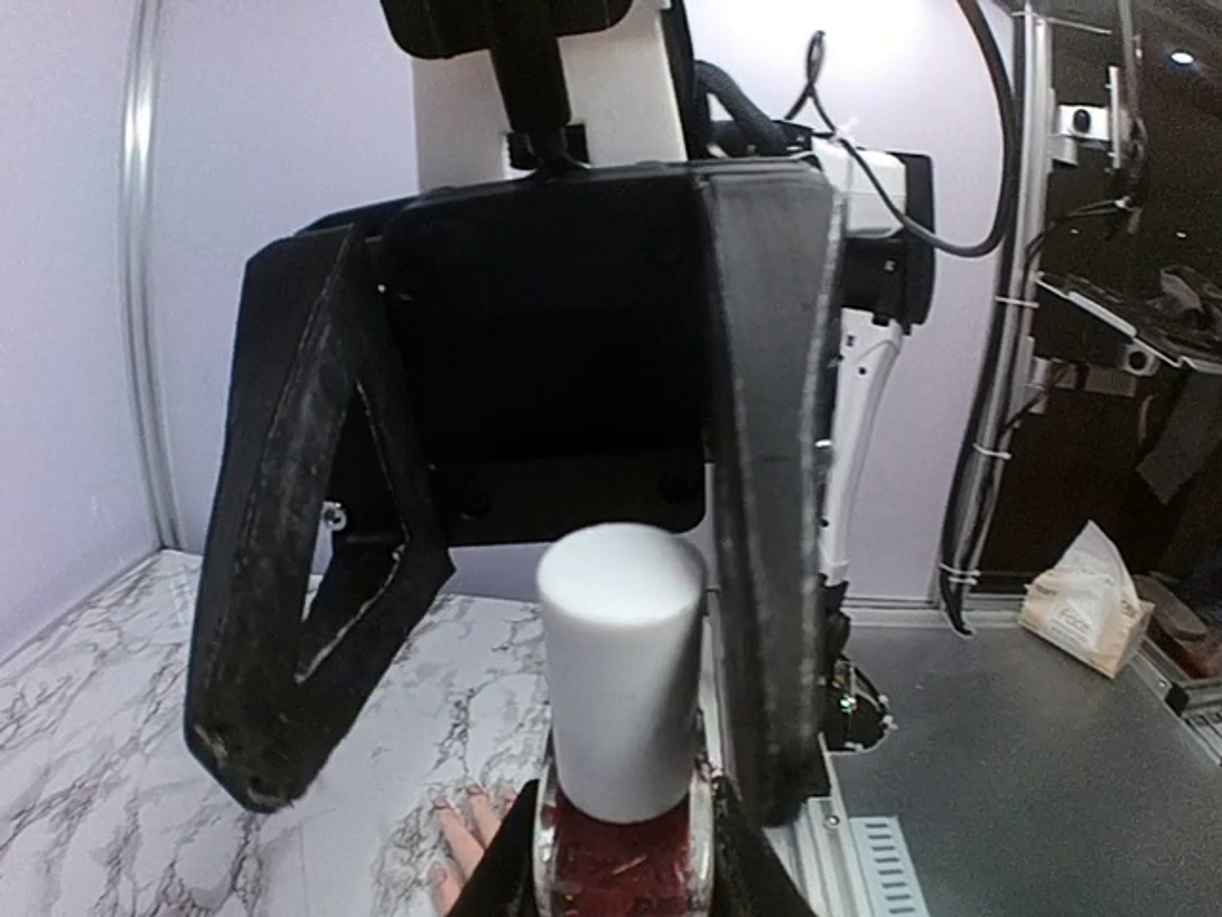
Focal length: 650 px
Looking through the camera, the white cap at (621,587) is about 0.06 m away.
